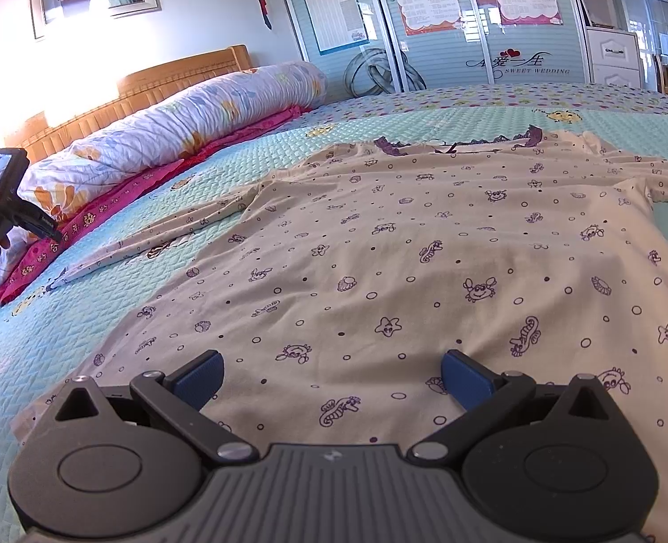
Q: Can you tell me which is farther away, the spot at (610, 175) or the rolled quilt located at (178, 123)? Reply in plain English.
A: The more distant is the rolled quilt located at (178, 123).
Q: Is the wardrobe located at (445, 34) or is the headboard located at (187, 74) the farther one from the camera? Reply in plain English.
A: Looks like the wardrobe.
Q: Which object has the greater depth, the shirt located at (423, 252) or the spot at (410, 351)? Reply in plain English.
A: The shirt located at (423, 252) is further away.
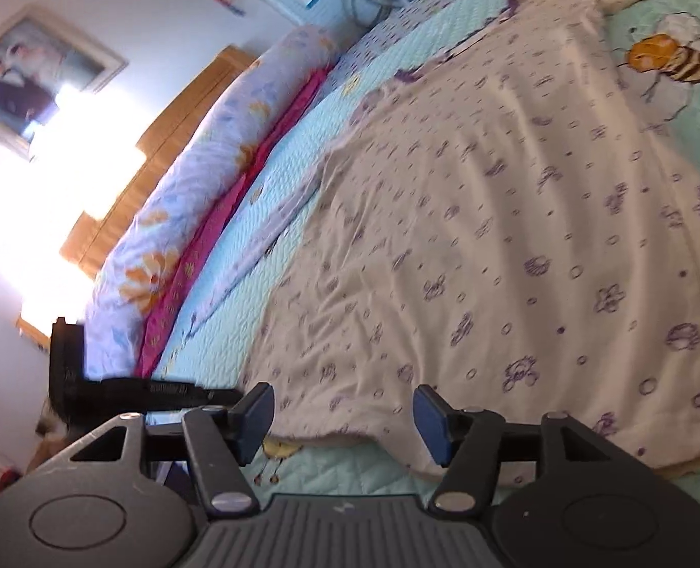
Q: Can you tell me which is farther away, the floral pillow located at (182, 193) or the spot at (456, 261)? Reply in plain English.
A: The more distant is the floral pillow located at (182, 193).
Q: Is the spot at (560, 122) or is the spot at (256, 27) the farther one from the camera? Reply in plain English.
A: Looks like the spot at (256, 27).
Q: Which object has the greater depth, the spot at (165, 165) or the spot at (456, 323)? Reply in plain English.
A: The spot at (165, 165) is further away.
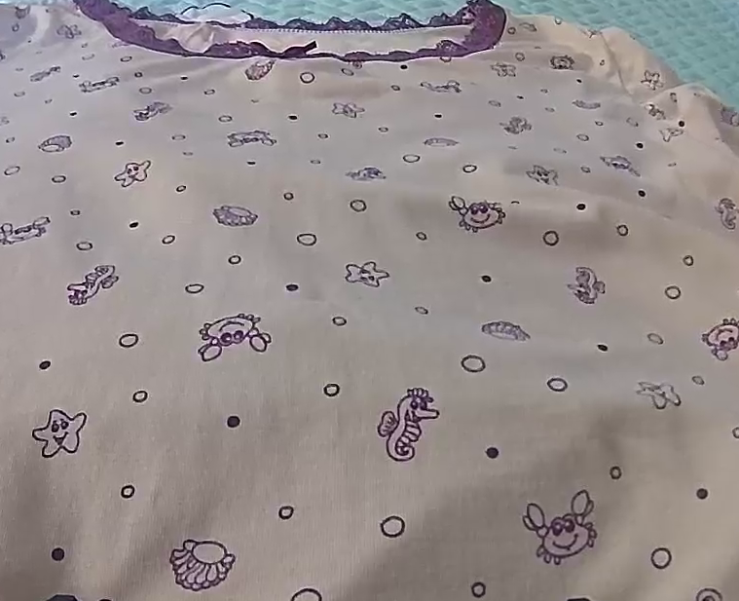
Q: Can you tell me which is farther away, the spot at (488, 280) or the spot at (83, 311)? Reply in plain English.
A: The more distant is the spot at (488, 280).
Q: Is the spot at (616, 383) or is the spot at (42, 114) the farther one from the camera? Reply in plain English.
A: Looks like the spot at (42, 114).
